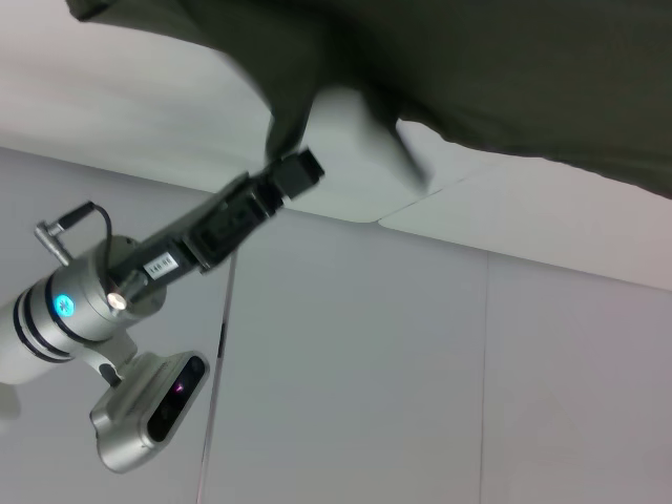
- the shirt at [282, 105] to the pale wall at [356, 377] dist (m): 0.433
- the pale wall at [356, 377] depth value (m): 0.846
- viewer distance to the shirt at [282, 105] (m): 0.531
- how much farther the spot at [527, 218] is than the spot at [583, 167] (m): 0.186
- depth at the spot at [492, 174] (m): 0.657
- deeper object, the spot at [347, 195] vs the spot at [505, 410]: spot at [505, 410]
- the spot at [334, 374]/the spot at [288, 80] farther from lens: spot at [334, 374]
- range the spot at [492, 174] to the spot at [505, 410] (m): 0.413
